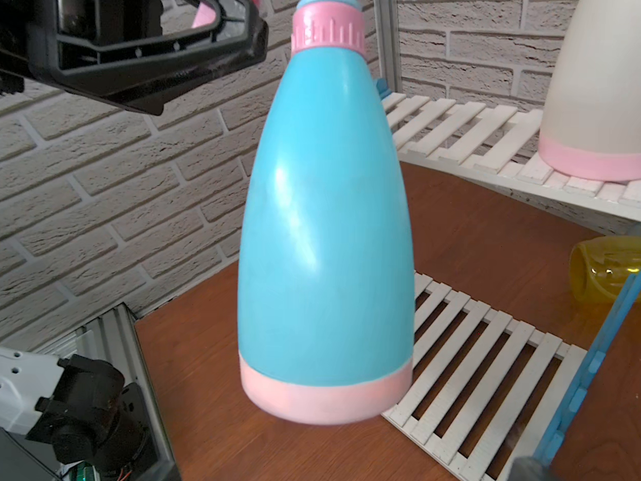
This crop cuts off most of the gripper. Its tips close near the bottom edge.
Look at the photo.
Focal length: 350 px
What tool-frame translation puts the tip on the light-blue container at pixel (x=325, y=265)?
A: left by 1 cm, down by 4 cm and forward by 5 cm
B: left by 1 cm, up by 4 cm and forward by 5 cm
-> B: left by 1 cm, up by 4 cm and forward by 5 cm
